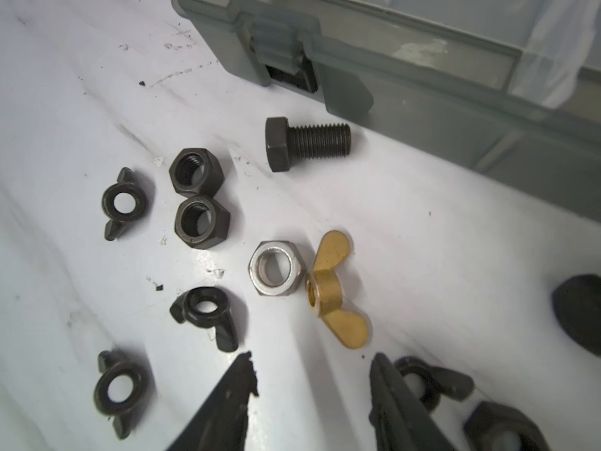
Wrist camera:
Question: Using the usual image convention with the origin at the top-left corner, which has a greater row index: the silver hex nut at [276, 268] or the black bolt at [307, 140]?
Answer: The silver hex nut.

Question: Ranking the objects by how close they appear to the image's bottom edge, closest first, does the silver hex nut at [276, 268] rank above the black bolt at [307, 140]?
Answer: Yes.

